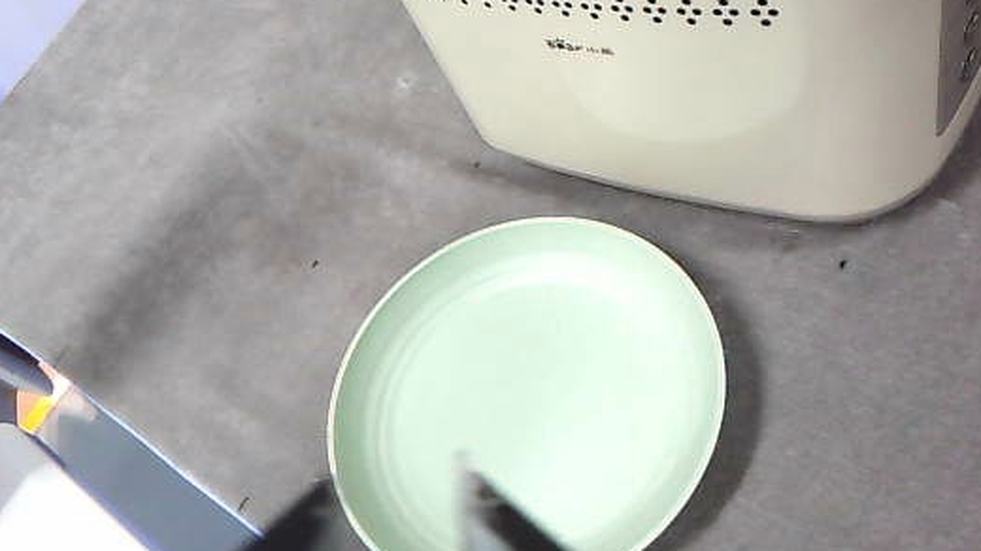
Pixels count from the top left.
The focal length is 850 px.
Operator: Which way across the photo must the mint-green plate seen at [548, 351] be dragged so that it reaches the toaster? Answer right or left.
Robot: right
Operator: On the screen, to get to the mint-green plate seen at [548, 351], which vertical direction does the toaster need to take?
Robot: down
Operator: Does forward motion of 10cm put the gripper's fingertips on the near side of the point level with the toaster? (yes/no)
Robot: yes
